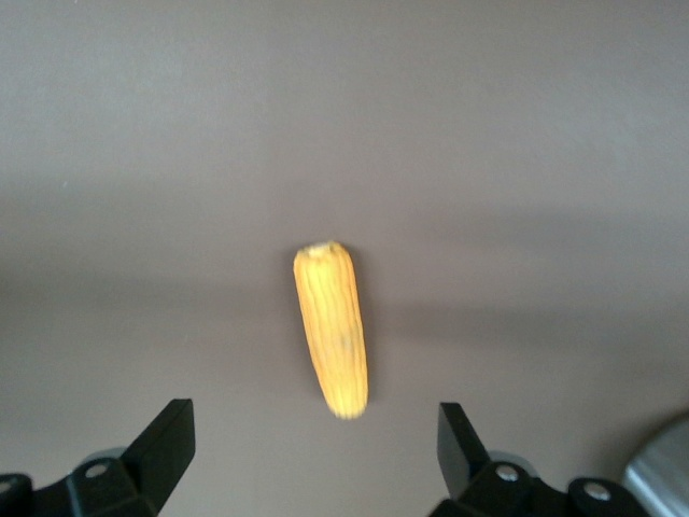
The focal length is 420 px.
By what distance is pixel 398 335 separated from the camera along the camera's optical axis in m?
0.38

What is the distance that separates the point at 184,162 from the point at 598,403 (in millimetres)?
437

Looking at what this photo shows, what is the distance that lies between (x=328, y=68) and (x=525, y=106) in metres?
0.16

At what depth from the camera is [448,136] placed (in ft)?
1.10

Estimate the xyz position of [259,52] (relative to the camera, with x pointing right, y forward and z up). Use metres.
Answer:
(-0.068, 0.325, 0.163)

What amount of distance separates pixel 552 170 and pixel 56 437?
0.55 m

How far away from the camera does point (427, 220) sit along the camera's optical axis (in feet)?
1.16

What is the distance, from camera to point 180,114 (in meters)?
0.34

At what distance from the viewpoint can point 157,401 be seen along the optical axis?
0.42 meters

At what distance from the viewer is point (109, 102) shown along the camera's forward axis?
34.2 centimetres

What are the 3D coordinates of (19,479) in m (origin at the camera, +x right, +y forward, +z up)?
(-0.093, 0.118, -0.063)

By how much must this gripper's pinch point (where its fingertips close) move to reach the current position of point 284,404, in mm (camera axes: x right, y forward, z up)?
(-51, 247, -83)

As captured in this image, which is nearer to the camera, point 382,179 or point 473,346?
point 382,179

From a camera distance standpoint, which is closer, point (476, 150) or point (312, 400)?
point (476, 150)

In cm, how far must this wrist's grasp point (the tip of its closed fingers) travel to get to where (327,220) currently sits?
21.7

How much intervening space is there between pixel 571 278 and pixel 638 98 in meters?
0.15

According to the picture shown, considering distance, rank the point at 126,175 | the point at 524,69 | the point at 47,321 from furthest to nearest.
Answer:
the point at 47,321 > the point at 126,175 > the point at 524,69

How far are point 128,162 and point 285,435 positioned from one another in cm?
29.8

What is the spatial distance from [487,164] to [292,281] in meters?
0.19

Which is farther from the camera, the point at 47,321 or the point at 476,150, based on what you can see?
the point at 47,321

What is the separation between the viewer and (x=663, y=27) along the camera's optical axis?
0.30m

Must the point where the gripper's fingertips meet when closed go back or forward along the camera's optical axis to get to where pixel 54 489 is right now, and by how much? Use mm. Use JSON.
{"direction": "back", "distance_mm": 57}

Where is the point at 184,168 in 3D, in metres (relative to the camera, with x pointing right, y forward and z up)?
(-0.138, 0.353, 0.078)

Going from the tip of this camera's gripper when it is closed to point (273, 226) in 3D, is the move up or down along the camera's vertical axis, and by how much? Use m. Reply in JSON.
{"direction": "up", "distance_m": 0.089}

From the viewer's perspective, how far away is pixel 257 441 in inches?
16.72

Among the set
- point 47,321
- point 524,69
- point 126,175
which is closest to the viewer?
point 524,69

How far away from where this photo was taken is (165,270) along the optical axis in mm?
380
